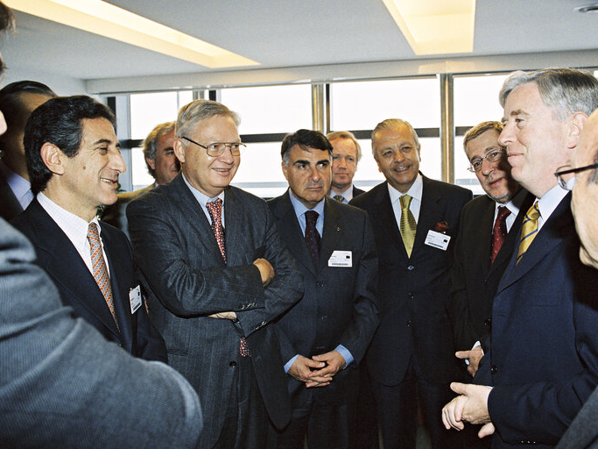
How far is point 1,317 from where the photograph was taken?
0.62 meters

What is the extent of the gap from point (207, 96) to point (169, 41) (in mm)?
1725

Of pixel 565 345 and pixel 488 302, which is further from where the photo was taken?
pixel 488 302

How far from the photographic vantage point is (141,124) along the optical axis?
1030 centimetres

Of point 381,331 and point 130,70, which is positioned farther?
point 130,70

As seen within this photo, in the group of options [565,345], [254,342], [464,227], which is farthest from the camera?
[464,227]

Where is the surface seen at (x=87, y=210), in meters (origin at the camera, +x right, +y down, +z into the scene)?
(-0.85, -0.06, 2.00)

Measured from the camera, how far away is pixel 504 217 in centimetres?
275

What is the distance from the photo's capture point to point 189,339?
224 cm

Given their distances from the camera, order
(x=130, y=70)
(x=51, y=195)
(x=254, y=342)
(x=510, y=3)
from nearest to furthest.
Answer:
(x=51, y=195)
(x=254, y=342)
(x=510, y=3)
(x=130, y=70)

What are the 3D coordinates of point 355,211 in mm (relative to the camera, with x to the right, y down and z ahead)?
(370, -82, 3195)

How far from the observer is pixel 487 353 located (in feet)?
6.36

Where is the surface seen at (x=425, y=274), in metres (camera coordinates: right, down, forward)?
(0.83, 0.33, 3.21)

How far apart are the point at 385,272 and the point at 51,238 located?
84.1 inches

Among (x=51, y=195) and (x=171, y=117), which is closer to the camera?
(x=51, y=195)

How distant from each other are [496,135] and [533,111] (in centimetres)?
127

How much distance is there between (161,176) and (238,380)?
2.38 m

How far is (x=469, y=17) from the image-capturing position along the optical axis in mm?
7809

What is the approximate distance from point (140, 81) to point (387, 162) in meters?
7.27

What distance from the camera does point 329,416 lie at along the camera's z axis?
9.60ft

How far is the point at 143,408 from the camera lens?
0.72m

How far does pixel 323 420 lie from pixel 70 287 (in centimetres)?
177

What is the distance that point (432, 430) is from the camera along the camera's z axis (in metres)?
3.15
